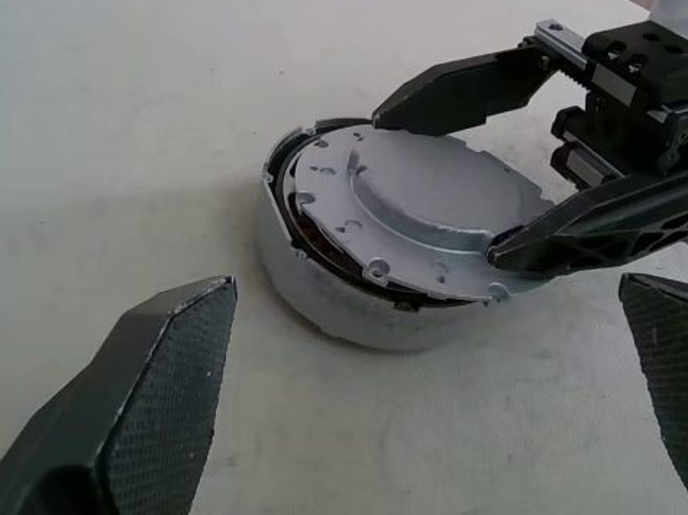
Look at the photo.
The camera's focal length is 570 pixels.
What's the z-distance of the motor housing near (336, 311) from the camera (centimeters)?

I'd say 17.2 cm.

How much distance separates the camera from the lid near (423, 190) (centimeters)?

Somewhere near 18.6 cm.

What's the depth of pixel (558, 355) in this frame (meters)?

It's roughly 0.203 m from the lens.

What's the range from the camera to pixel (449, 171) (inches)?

7.8 in.

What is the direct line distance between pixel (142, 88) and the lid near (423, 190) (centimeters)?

It's about 13.3 cm.

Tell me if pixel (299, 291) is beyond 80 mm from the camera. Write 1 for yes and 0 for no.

1

